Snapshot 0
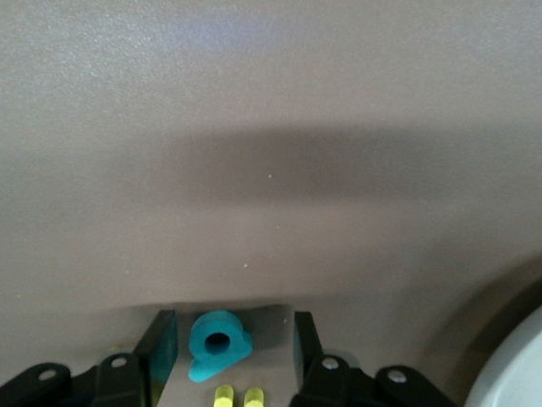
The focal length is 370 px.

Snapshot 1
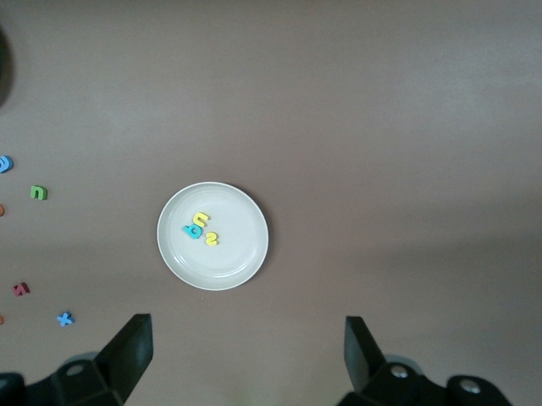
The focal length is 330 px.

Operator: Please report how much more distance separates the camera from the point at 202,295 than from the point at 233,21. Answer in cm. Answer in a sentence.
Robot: The point at 202,295 is farther by 8.8 cm.
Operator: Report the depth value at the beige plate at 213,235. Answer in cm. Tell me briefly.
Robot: Depth: 59.5 cm.
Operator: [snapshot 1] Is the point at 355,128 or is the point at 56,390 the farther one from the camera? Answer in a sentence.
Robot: I think the point at 355,128.
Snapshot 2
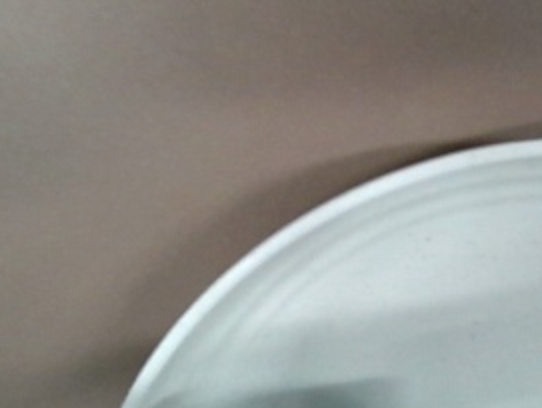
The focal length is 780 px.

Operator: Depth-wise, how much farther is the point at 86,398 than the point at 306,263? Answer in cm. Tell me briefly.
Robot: 2.8 cm.
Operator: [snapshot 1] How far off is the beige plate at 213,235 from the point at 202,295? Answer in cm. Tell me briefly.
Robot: About 12.5 cm, straight-line.
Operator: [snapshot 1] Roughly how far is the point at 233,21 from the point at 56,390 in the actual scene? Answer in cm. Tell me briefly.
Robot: Looks like 56.8 cm.
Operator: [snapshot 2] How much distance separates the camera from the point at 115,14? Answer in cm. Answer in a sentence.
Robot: I'd estimate 16.3 cm.
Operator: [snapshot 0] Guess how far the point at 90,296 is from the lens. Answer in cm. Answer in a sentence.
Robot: The camera is 15.8 cm from the point at 90,296.
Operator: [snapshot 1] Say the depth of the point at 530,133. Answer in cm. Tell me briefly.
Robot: Approximately 54.8 cm.
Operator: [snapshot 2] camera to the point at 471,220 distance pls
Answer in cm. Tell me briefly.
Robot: Roughly 16.7 cm from the viewpoint.
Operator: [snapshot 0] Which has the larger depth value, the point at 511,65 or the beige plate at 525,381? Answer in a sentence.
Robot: I'd go with the beige plate at 525,381.
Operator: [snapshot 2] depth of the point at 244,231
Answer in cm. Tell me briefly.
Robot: Estimated at 17.8 cm.
